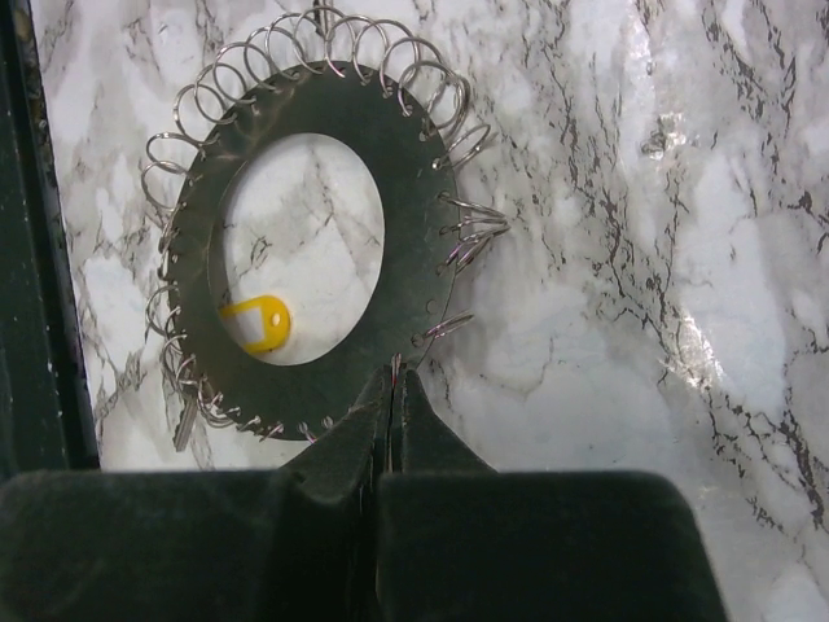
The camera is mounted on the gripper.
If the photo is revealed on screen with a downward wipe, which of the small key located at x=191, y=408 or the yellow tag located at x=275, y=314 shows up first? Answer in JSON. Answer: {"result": "the yellow tag"}
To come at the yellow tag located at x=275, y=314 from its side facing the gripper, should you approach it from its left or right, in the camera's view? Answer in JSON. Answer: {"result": "right"}
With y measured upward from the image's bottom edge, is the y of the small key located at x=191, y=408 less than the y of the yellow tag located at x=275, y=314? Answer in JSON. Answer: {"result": "yes"}
